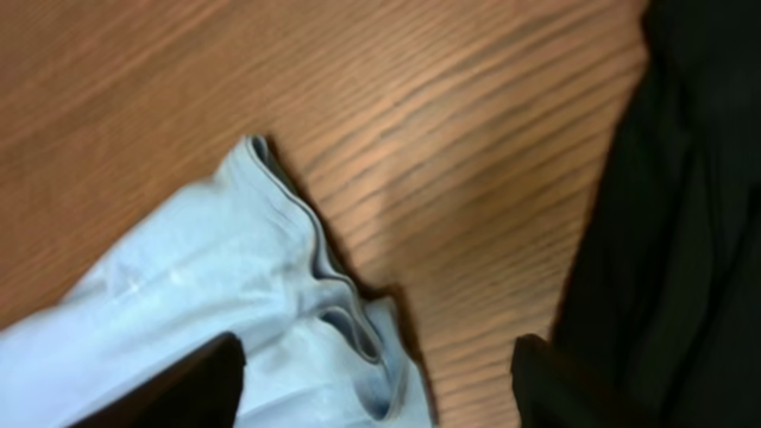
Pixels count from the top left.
Prompt: How far should you strafe to line up with the long black garment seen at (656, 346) in cm? Answer in JSON. Count right as positive.
Response: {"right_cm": 13.1}

Prompt: how much further does the gripper need to advance to be level with the long black garment
[cm] Answer in JSON.
Response: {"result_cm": 6.6}

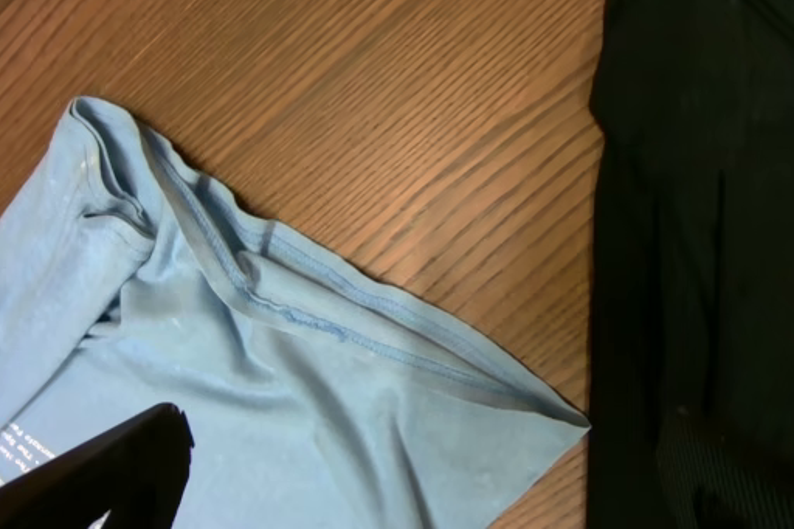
Prompt: How far should you strafe to line up with the long black garment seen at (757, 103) in cm? Answer in JSON. Count right as positive.
Response: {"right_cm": 16.4}

Prompt: how much further does the gripper need to advance to be level with the long black garment
[cm] Answer in JSON.
Response: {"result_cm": 18.3}

